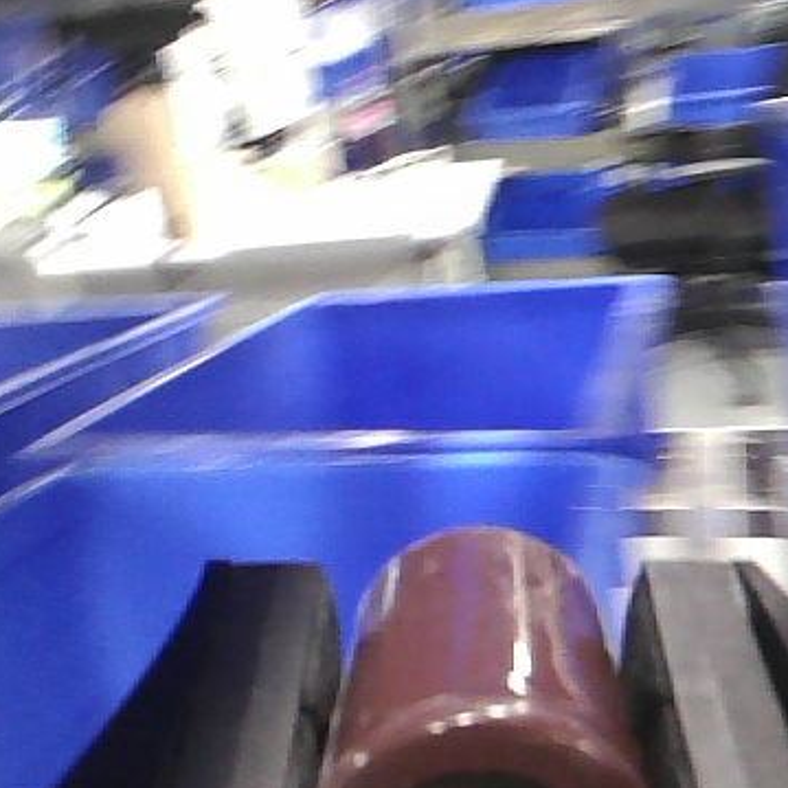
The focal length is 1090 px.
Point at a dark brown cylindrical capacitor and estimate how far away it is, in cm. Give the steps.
Location: (479, 696)
Endpoints: (336, 715), (628, 715)
Span in the image = 628 − 336 = 292 px
Real span ≈ 2.7 cm
Depth = focal length × real span / span in the image = 1090 × 2.7 / 292 = 10.1 cm
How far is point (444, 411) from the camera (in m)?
1.054
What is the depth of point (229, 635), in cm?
10.5
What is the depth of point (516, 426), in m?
1.036
